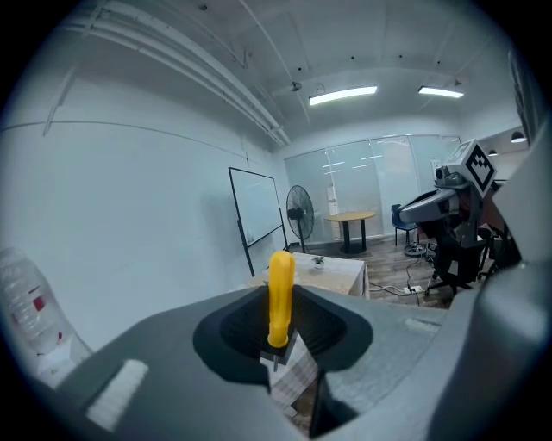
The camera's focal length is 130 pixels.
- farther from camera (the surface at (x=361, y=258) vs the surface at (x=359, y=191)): The surface at (x=359, y=191).
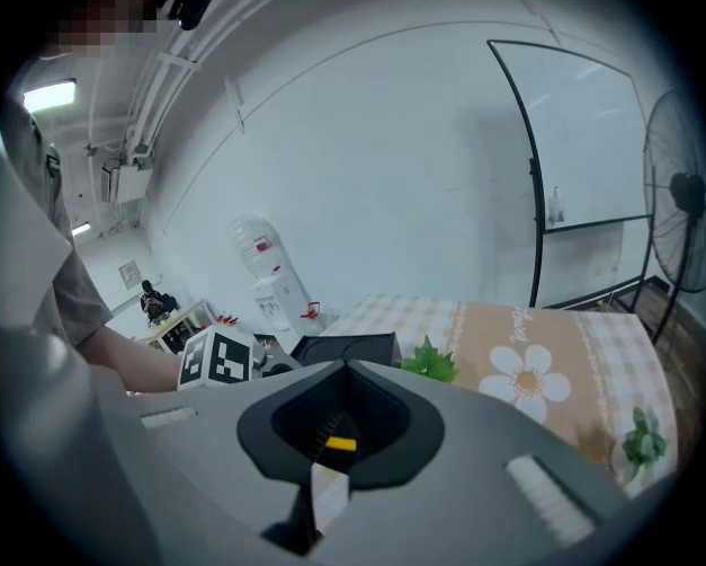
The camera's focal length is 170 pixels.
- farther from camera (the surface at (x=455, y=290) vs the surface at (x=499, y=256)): The surface at (x=455, y=290).
